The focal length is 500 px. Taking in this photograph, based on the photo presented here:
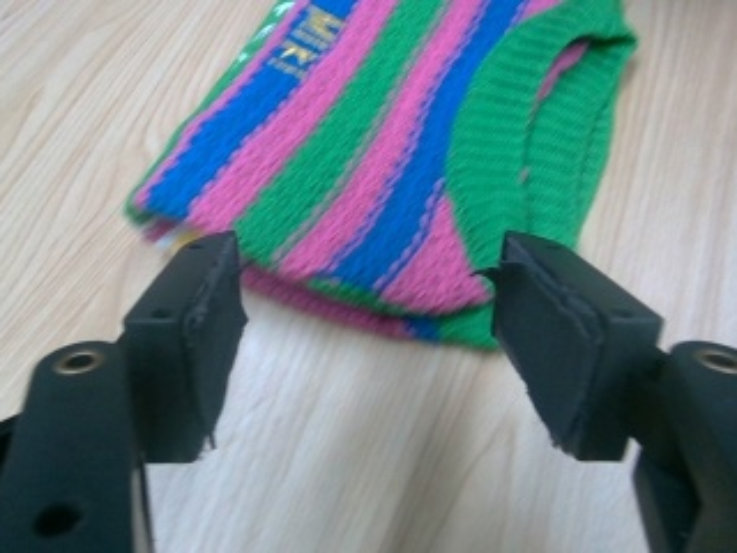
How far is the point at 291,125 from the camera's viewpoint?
15.9 centimetres

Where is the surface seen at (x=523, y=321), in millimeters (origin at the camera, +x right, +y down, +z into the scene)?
(29, 8, 96)

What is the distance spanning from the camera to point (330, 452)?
0.132 m

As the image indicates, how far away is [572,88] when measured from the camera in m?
0.173

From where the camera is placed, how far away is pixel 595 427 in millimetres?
79

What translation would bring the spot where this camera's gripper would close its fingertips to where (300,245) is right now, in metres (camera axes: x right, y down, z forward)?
(-0.022, -0.011, 0.030)

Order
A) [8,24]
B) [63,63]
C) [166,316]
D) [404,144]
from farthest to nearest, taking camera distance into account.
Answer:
[8,24] → [63,63] → [404,144] → [166,316]

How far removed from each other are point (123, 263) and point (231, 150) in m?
0.057

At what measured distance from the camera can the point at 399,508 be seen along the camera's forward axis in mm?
125

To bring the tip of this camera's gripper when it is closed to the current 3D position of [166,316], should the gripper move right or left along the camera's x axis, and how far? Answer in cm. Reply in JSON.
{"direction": "left", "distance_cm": 3.2}

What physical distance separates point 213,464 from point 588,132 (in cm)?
15.5

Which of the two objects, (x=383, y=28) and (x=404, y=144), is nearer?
(x=404, y=144)

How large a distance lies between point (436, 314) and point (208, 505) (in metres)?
0.080

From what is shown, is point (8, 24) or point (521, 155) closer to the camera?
point (521, 155)

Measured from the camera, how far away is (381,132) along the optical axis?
15.9 cm

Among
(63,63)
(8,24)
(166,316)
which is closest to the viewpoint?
(166,316)

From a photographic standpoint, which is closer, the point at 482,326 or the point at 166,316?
the point at 166,316

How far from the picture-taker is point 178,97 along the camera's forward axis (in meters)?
0.206

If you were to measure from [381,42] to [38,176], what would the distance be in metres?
0.146

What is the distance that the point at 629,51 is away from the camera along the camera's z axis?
7.12 inches

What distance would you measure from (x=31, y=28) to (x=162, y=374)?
265 millimetres

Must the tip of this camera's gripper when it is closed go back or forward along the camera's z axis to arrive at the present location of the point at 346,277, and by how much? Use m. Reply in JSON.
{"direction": "forward", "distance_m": 0.027}

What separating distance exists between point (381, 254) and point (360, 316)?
2.0cm

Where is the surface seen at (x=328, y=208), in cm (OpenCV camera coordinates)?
(-1.2, -2.0, 14.7)

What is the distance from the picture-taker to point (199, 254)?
0.091 m

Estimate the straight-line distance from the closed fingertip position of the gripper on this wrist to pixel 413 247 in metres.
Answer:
0.033

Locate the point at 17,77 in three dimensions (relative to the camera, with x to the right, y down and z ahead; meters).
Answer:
(-0.168, -0.095, 0.226)
